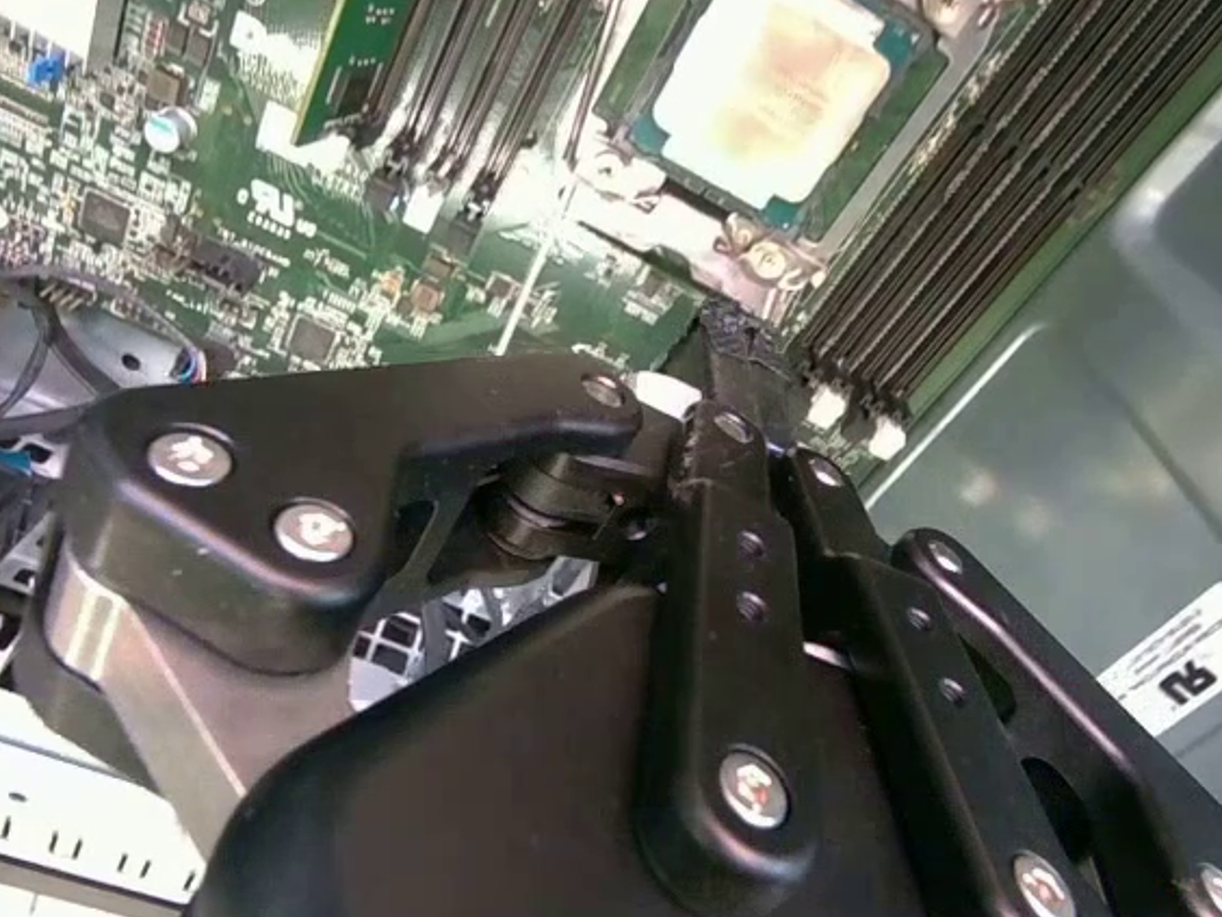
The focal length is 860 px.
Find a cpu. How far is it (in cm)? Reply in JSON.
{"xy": [768, 74], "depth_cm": 19.1}
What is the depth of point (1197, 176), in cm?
20.0
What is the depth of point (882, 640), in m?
0.089
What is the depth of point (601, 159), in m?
0.203
